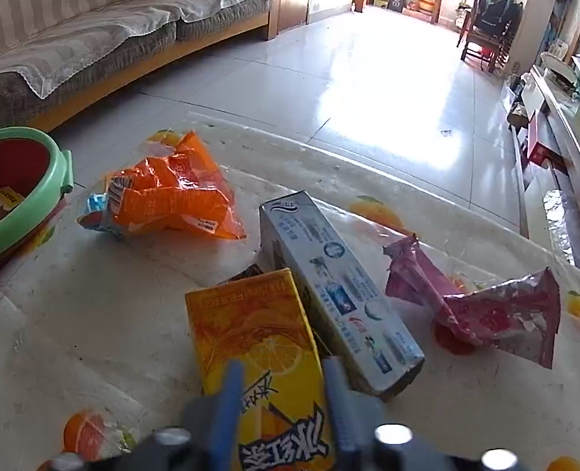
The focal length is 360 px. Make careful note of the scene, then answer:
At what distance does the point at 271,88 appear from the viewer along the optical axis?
1.516 m

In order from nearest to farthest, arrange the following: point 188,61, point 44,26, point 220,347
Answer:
point 220,347 → point 44,26 → point 188,61

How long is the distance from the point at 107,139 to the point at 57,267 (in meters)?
1.096

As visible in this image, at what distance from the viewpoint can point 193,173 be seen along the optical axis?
0.301m

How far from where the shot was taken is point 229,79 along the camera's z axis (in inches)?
61.50

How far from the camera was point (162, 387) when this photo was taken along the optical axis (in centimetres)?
19.5

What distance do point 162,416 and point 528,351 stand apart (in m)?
0.257

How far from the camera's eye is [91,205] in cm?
26.3

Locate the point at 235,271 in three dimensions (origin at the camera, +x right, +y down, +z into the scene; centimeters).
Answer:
(-4.1, 2.7, 26.1)

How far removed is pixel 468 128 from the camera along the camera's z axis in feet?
5.015

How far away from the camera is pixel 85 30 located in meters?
0.990

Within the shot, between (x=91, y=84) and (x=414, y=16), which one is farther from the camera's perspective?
(x=414, y=16)

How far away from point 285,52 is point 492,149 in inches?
49.65

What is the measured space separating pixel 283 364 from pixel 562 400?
0.237 meters

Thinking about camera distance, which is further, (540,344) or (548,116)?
(548,116)

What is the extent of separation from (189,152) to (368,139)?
1.097 meters

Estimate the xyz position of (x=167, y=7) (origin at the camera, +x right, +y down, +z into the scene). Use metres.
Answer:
(-0.505, -0.989, 1.228)

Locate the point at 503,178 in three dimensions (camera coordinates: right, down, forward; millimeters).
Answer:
(867, -255, 1261)

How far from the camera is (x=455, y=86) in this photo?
1.946m

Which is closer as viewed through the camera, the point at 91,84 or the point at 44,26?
the point at 91,84

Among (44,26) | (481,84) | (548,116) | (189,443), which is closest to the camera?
(189,443)

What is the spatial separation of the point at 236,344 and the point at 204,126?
1.004 ft

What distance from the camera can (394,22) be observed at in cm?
317.5
